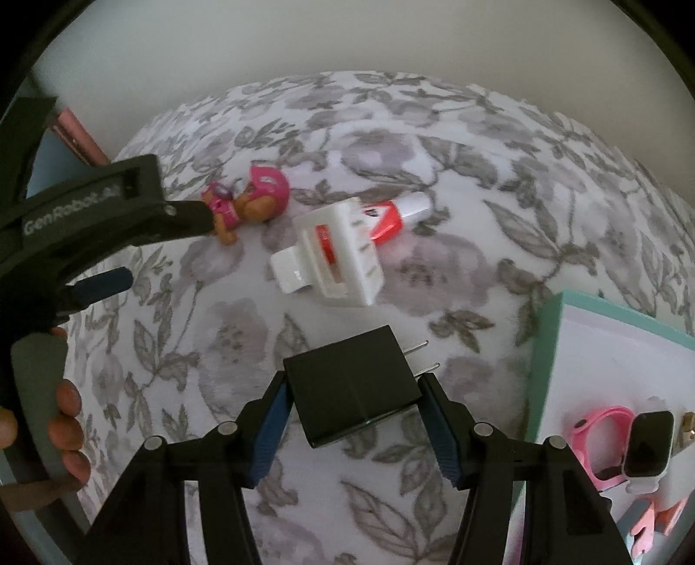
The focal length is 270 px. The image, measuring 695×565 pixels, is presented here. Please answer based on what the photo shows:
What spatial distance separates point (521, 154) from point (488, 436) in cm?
22.5

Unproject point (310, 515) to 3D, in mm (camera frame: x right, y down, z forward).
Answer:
(-23, 115, 113)

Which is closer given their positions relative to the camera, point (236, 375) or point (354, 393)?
point (354, 393)

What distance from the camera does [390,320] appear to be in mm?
144

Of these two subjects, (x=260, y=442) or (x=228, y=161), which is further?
(x=228, y=161)

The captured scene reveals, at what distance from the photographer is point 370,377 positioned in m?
0.107

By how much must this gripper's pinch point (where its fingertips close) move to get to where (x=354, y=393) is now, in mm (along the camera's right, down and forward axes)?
(0, -1, -25)

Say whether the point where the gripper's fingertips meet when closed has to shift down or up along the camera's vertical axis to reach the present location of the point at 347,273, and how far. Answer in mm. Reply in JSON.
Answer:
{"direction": "up", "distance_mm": 52}

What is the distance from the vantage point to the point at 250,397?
0.466 ft

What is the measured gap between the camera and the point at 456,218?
0.517 ft

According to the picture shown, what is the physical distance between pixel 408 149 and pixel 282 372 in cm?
17.4

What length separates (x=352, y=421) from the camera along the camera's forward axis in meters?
0.099

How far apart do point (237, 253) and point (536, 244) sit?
20.7 cm

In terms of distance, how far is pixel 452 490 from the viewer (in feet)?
0.352

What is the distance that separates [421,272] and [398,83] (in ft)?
0.867

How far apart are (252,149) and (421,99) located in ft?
0.614

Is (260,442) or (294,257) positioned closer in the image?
(260,442)

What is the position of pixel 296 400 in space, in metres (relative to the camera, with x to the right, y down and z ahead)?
(-0.023, 0.039, 0.104)

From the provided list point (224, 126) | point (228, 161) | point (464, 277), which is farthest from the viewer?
point (224, 126)

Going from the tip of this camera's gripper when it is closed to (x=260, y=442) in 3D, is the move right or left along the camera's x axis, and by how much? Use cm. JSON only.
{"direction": "left", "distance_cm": 2.9}

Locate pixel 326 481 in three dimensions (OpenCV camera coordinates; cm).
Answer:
(-1.4, 9.3, 12.0)

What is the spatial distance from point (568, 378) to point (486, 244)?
0.315ft

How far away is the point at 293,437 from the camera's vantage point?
0.131m

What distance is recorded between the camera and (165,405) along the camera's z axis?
0.149m

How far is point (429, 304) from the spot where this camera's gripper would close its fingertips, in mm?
58

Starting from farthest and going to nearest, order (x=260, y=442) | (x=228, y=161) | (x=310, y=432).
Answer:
(x=228, y=161)
(x=310, y=432)
(x=260, y=442)

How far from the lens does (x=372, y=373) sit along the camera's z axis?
108mm
